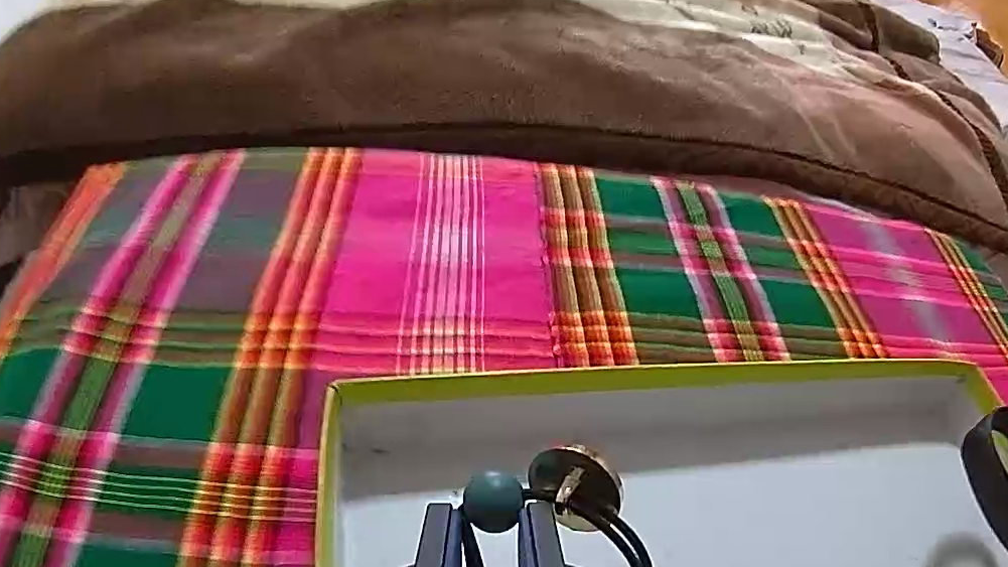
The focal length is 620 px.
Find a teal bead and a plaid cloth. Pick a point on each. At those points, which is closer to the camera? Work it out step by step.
Teal bead: pixel (491, 500), depth ≈ 12.8 cm
Plaid cloth: pixel (111, 522), depth ≈ 17.0 cm
Comparison: 12.8 < 17.0
Closer to the camera: teal bead
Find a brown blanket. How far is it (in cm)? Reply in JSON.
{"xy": [301, 17], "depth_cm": 58.3}
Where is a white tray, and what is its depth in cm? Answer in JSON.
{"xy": [855, 559], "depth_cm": 18.9}
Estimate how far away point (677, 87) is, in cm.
62.5
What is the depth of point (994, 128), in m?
0.779
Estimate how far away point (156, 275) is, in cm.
24.4
